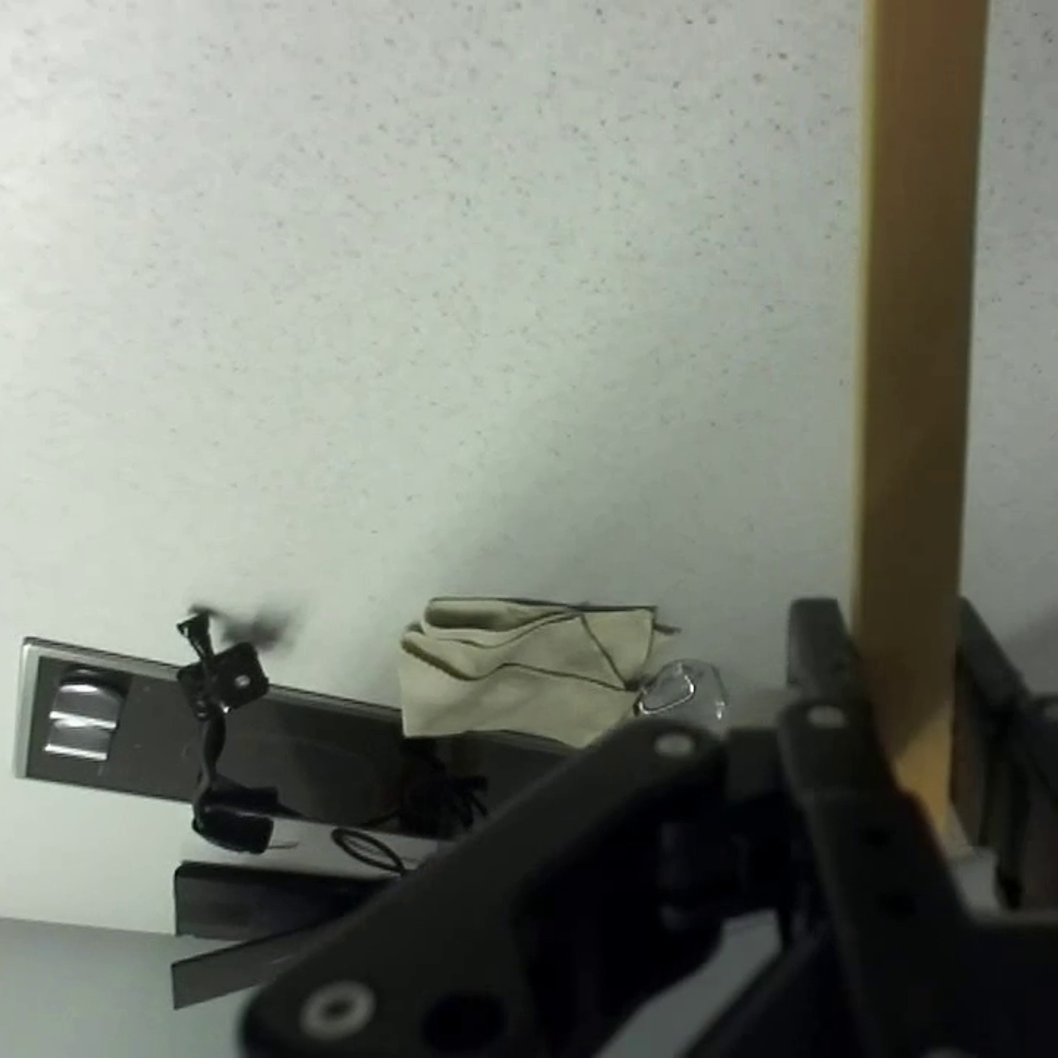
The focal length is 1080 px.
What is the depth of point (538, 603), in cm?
61.8
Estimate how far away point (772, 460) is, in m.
0.492
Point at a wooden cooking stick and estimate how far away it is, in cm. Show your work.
Location: (916, 340)
Edge pixels: (858, 410), (968, 413)
Size in the image = √((968 - 858)² + (413 - 410)²) = 110 px
Real size ≈ 1.4 cm
Distance from the camera = focal length · real size / size in the image = 1080 · 1.4 / 110 = 13.7 cm
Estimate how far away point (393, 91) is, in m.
0.322
